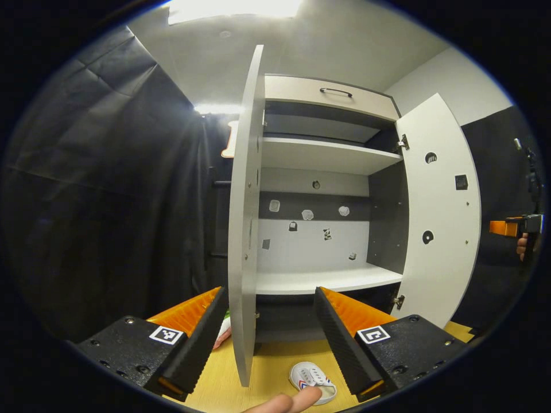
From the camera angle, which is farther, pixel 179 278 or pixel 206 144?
pixel 206 144

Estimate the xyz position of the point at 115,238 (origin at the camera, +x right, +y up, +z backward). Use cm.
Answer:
(-52.4, -11.6, -42.1)

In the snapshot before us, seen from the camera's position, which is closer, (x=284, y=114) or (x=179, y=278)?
(x=284, y=114)

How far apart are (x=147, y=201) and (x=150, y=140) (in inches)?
11.41

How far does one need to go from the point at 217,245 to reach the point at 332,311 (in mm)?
986

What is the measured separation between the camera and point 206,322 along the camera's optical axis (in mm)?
88

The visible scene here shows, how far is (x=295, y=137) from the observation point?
73.2cm

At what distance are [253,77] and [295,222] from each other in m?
0.603

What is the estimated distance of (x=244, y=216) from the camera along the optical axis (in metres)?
0.176

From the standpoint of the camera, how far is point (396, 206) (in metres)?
0.529

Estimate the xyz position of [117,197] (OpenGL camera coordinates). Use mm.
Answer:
(-517, 36, -439)

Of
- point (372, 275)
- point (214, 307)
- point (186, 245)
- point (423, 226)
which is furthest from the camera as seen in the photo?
point (186, 245)

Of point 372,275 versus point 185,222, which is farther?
point 185,222

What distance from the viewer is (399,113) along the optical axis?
0.472m

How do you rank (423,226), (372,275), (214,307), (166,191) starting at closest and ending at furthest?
(214,307) → (423,226) → (372,275) → (166,191)

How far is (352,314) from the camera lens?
97 mm

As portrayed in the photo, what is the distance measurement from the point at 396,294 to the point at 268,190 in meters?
0.641

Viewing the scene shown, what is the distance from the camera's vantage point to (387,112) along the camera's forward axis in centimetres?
47.2

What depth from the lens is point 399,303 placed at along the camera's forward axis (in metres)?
0.401

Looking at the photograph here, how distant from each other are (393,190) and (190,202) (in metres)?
1.017

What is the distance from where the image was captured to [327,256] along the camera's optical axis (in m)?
0.717

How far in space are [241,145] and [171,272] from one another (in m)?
0.942

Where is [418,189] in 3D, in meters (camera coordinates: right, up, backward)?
(0.412, 0.057, -0.408)
